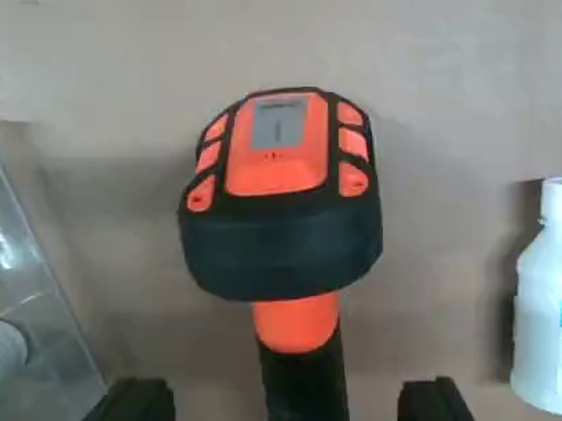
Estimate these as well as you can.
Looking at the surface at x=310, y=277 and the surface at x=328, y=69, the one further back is the surface at x=328, y=69.
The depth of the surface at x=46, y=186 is two hundred sixty-two millimetres.
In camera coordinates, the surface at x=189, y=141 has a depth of two hundred fifty-three millimetres.
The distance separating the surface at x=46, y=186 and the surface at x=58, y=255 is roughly thirty-four millimetres.
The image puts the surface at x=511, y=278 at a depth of two hundred fifty millimetres.
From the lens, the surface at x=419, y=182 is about two hundred forty-six millimetres away.
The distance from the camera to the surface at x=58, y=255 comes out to two hundred sixty-eight millimetres.
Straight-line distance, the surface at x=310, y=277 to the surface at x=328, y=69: one hundred eighteen millimetres.
